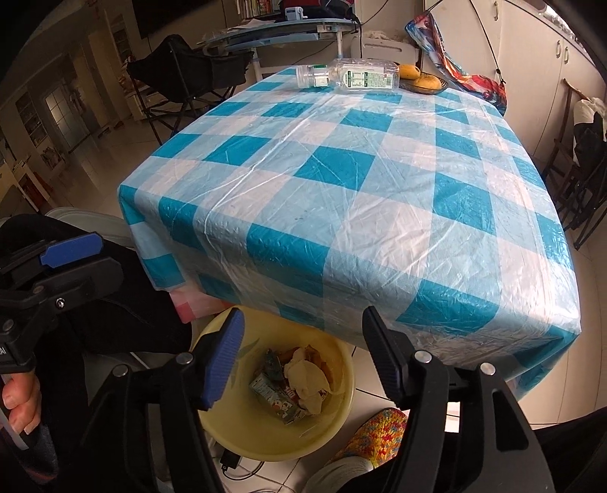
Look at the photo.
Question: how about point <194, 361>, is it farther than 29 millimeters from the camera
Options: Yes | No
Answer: Yes

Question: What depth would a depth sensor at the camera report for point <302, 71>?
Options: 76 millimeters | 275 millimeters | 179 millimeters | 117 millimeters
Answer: 275 millimeters

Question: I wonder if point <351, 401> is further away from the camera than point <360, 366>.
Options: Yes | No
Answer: No

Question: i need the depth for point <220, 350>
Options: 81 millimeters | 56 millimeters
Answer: 81 millimeters

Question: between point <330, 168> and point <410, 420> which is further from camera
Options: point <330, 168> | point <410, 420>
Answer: point <330, 168>

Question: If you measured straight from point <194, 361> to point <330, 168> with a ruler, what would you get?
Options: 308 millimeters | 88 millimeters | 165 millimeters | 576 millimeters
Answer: 165 millimeters

